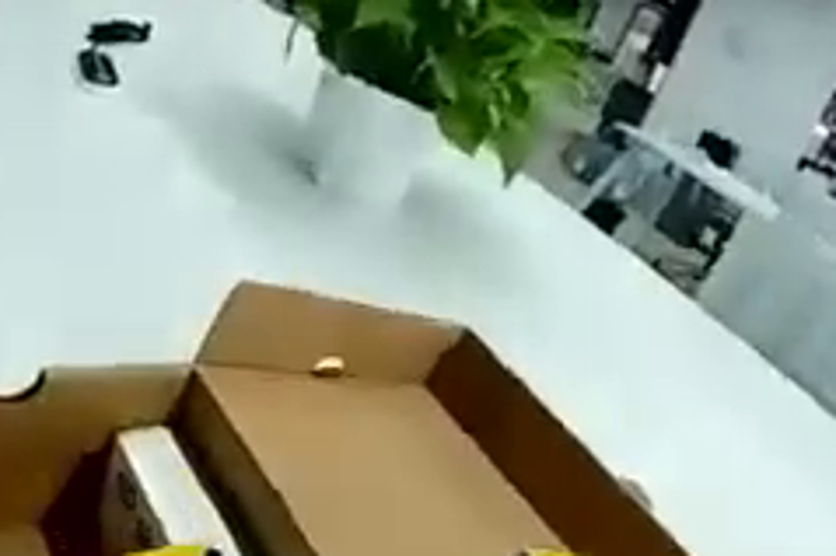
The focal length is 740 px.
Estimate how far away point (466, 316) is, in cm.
66.7
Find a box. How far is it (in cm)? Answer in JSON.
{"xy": [379, 463], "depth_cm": 29.2}
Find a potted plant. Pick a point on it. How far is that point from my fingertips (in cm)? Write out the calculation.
Where the fingertips would meet: pixel (404, 524), depth ≈ 12.8 cm
Potted plant: pixel (449, 43), depth ≈ 70.8 cm
Ahead = object depth - fingertip depth = 70.8 - 12.8 = 58.0 cm
Right of the fingertips ≈ 9.3 cm
Down from the fingertips ≈ -23.3 cm
Total distance = √(ahead² + right² + down²) = √(58.0² + 9.3² + (-23.3)²) = 63.2 cm
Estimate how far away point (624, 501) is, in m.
0.305
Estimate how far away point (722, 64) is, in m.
5.082
